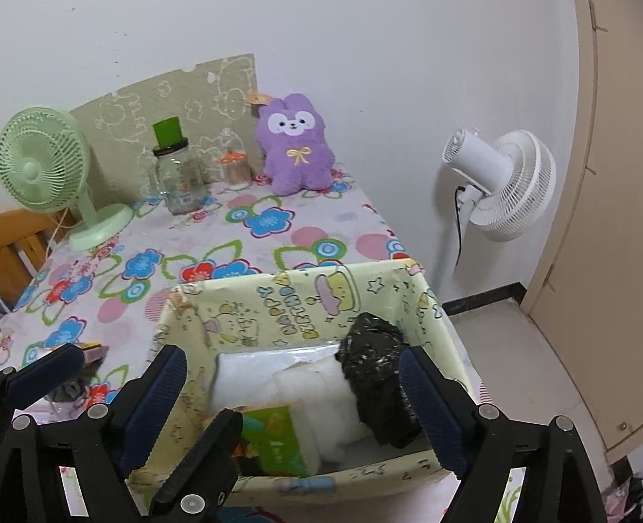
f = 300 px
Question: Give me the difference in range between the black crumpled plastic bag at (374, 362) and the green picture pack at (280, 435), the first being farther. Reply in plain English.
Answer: The range offset of the black crumpled plastic bag at (374, 362) beyond the green picture pack at (280, 435) is 3.0 cm.

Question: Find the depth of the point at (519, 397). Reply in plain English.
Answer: The distance between the camera and the point at (519, 397) comes out to 86.6 cm.

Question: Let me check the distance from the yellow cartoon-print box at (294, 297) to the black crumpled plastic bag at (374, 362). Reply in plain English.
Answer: Measured point to point, the yellow cartoon-print box at (294, 297) and the black crumpled plastic bag at (374, 362) are 8.0 cm apart.

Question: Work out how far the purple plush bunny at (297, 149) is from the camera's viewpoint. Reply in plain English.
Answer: The purple plush bunny at (297, 149) has a depth from the camera of 52.8 cm.

